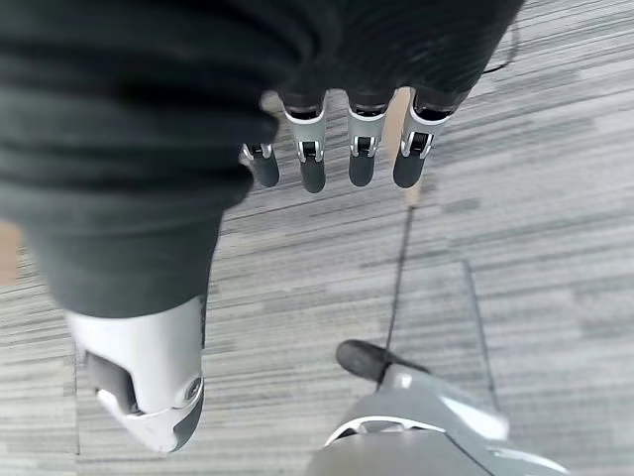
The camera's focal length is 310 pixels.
(1) Quick one: depth of point (405, 208)?
Solution: Around 60.9 centimetres
(2) Measure the straight-line distance from point (405, 208) to point (401, 220).
Solution: Around 2.4 centimetres
(3) How much further from the camera does point (567, 289) appear to be than point (62, 264)?
Solution: Around 46.2 centimetres
(4) i need the depth for point (401, 220)
Solution: Around 60.8 centimetres
(5) Now determine: point (573, 409) or point (19, 349), which is farther from the camera?
Solution: Point (19, 349)
(6) How far is point (573, 409) away from point (62, 264)?
Solution: Around 70.1 centimetres
(7) What's the range from the camera to point (55, 446)?
Solution: Around 77.1 centimetres
